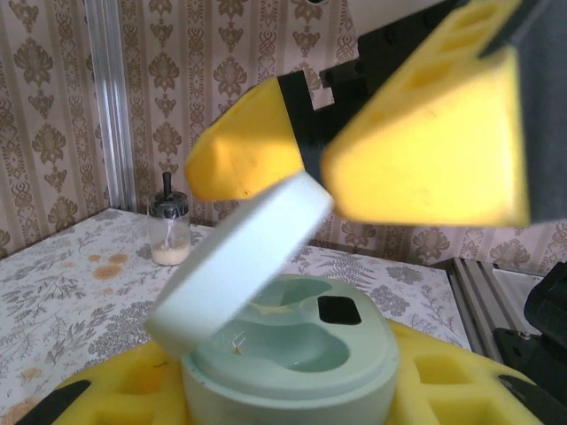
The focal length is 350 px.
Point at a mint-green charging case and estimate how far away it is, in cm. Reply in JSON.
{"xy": [306, 354], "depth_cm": 5.9}
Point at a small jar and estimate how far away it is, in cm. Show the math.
Position in the image: (168, 230)
Edges: (166, 172), (171, 264)
Size in pixels = sqrt((171 - 166)^2 + (264 - 172)^2) = 92 px
True size: about 15.2 cm
Distance = focal length * true size / size in pixels = 350 * 15.2 / 92 = 57.8 cm
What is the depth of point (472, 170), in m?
0.062
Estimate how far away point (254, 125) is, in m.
0.147
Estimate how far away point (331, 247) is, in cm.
72.5
